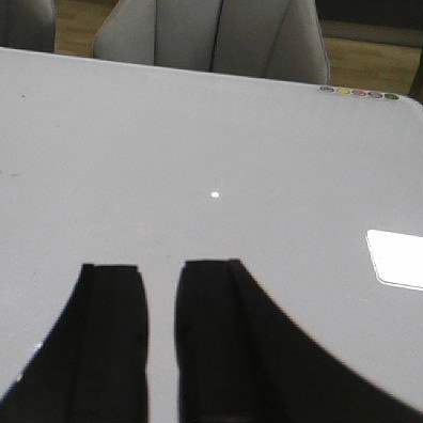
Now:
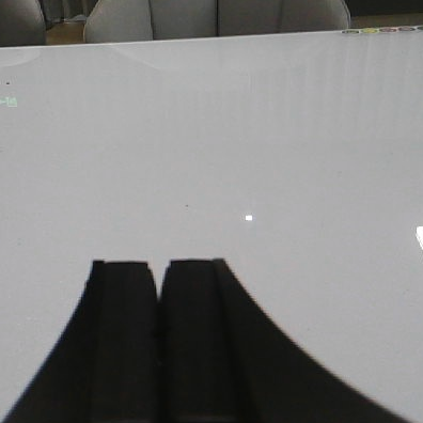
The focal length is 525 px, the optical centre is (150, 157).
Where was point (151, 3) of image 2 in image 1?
[157, 23]
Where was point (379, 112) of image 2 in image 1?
[334, 185]
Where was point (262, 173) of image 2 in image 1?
[231, 233]
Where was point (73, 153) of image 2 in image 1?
[79, 187]
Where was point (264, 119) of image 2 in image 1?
[240, 176]
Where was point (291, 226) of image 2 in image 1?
hidden
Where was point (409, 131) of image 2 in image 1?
[353, 210]
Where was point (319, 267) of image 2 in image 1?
hidden
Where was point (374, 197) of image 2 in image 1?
[313, 270]
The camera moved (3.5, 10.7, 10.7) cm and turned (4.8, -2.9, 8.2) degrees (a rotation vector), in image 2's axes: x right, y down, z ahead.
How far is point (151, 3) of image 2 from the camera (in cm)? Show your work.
In image 1: (157, 23)
Lens distortion: small
Without the rotation = (157, 23) rotated by (-4.8, 2.9, -8.2) degrees = (167, 67)
Shift in y = 67 - 3 = 64 px
Pixels from centre = 67 - 157 = -90 px
Depth = (focal length × move down - pixels from centre × move ahead) / shift = (525 × 10.7 - (-90) × 10.7) / 64 = (5617.5 - (-963)) / 64 = 6580.5 / 64 = 102.8 cm
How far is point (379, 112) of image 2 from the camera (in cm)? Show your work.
In image 1: (334, 185)
Lens distortion: small
Without the rotation = (334, 185) rotated by (-4.8, 2.9, -8.2) degrees = (371, 201)
Shift in y = 201 - 112 = 89 px
Pixels from centre = 201 - 157 = 44 px
Depth = (focal length × move down - pixels from centre × move ahead) / shift = (525 × 10.7 - 44 × 10.7) / 89 = (5617.5 - 470.8) / 89 = 5146.7 / 89 = 57.8 cm
